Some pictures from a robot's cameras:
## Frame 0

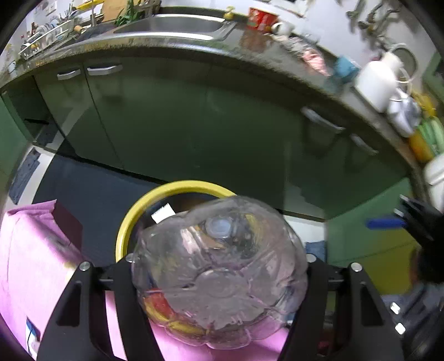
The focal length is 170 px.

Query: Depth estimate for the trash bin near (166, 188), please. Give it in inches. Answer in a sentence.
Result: The camera's distance to the trash bin near (166, 188) comes out to 9.9 in.
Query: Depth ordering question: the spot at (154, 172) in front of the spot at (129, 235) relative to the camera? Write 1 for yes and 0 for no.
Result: 0
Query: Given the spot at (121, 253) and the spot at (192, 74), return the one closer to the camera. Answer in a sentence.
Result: The nearer to the camera, of the spot at (121, 253) and the spot at (192, 74), is the spot at (121, 253).
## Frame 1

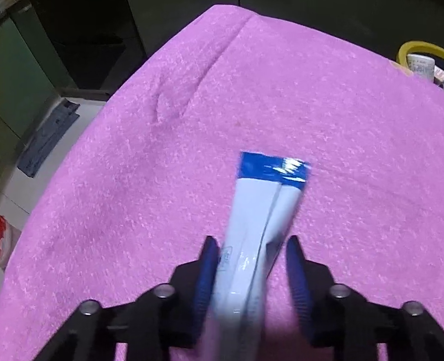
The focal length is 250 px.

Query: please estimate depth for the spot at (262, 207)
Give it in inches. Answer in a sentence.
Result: The spot at (262, 207) appears at a camera distance of 4.8 in.
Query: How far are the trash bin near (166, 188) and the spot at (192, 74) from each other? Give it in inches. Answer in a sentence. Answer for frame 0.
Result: The trash bin near (166, 188) and the spot at (192, 74) sit about 10.7 in from each other.
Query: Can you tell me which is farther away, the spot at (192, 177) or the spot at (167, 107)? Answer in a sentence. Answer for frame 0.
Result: Of the pair the spot at (192, 177) and the spot at (167, 107), the one farther out is the spot at (192, 177).
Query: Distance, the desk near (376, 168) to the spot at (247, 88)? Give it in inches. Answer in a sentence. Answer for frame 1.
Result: The Euclidean distance from the desk near (376, 168) to the spot at (247, 88) measures 4.0 in.
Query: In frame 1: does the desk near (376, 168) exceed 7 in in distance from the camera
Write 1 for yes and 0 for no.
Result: 0
